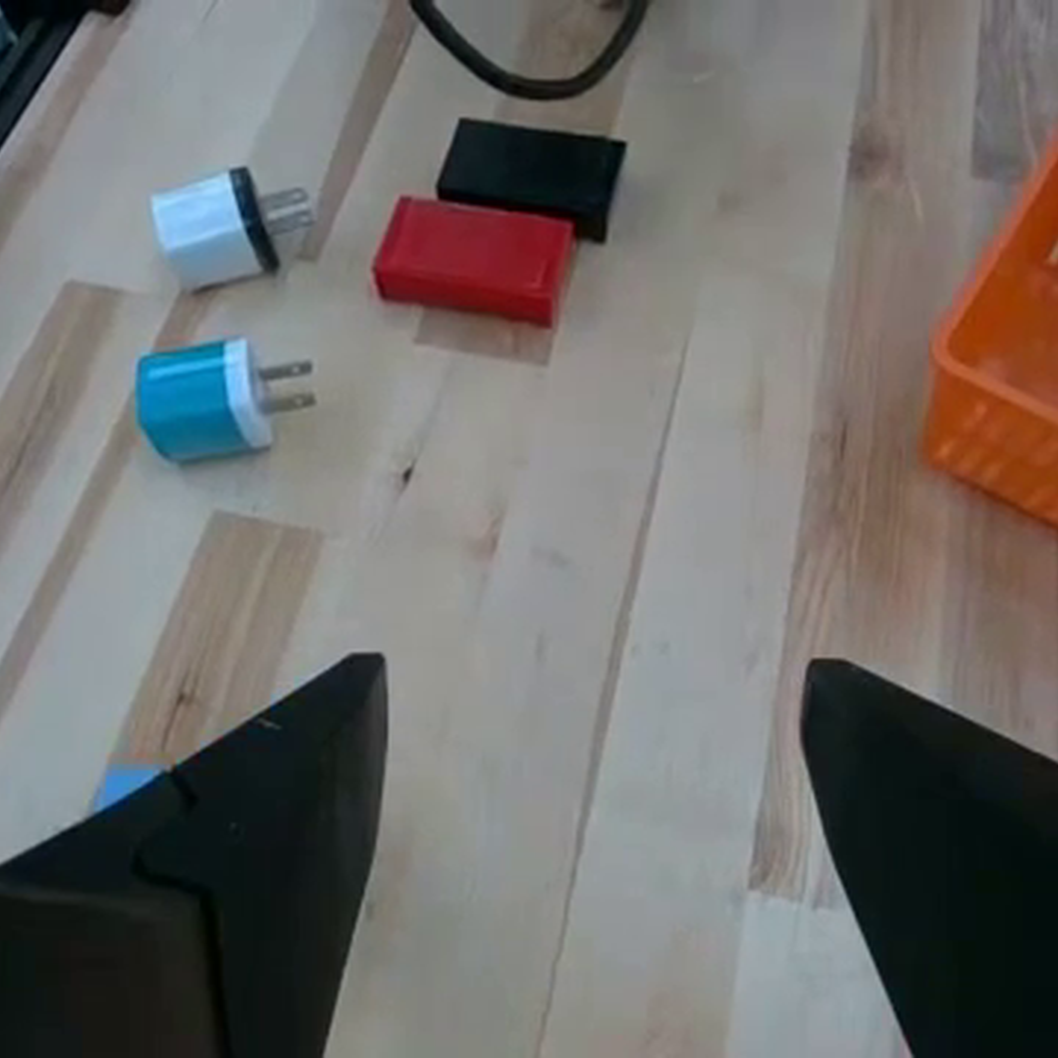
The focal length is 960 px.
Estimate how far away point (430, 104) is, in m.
0.373
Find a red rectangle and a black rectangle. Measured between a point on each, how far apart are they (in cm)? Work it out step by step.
Red rectangle: at (468, 260), depth ≈ 31.8 cm
Black rectangle: at (527, 171), depth ≈ 33.5 cm
Gap across the image ≈ 4.1 cm
Depth gap = 33.5 - 31.8 = 1.7 cm
Distance = √(gap across the image² + depth gap²) = √(4.1² + 1.7²) = 4.4 cm
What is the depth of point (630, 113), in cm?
36.6
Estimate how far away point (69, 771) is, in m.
0.267
